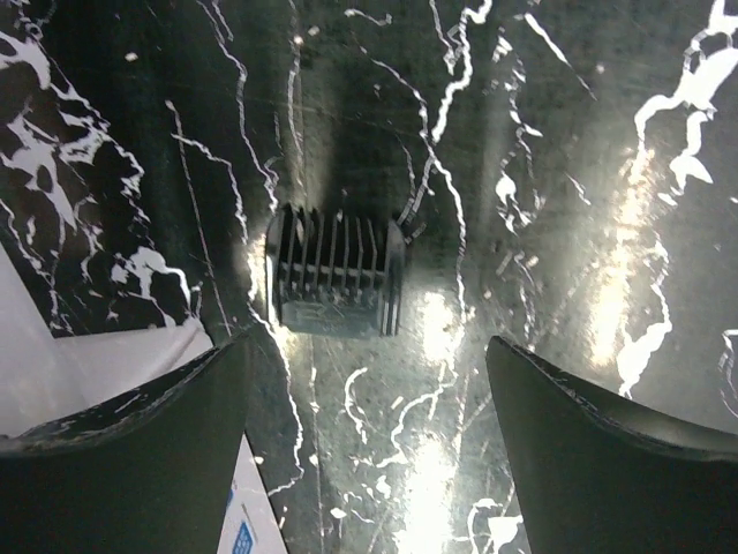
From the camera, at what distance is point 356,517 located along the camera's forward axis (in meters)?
0.22

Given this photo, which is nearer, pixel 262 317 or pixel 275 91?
pixel 275 91

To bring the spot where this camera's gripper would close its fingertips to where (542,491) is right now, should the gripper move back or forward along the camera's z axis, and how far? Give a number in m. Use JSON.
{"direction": "back", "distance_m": 0.050}

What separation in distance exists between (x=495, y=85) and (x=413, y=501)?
0.18m

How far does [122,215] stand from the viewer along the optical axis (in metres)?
0.17

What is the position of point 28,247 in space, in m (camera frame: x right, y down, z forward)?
(-0.134, -0.013, 0.173)

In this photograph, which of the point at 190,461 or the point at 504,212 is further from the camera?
the point at 504,212

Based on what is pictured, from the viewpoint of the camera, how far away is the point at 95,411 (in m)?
0.09

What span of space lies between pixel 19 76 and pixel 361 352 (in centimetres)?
15.1

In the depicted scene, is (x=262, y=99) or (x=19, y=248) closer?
(x=262, y=99)

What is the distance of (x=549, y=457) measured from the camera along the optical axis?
95mm

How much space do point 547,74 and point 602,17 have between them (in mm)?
20

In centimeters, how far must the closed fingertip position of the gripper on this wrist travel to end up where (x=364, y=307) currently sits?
1.6

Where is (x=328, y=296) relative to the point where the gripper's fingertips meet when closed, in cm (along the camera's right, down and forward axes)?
(-1.4, -1.4, 1.1)

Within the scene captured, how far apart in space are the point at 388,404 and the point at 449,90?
0.405ft

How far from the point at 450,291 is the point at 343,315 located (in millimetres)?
40

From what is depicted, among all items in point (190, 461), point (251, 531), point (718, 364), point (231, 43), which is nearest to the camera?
point (190, 461)

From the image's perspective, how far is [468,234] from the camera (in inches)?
6.18

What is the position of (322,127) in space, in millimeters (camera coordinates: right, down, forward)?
(-17, -50, 146)

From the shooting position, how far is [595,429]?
75 millimetres

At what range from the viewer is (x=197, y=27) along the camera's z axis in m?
0.14

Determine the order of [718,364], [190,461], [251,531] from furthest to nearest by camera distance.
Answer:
[251,531] → [718,364] → [190,461]

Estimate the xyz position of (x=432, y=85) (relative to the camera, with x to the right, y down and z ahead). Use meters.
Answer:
(0.018, -0.060, 0.138)

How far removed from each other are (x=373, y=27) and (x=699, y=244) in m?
0.13

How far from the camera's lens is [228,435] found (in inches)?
4.78

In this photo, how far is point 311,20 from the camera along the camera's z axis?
0.437ft

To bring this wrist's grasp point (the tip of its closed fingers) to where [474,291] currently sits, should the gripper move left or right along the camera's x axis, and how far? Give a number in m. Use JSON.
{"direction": "right", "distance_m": 0.039}
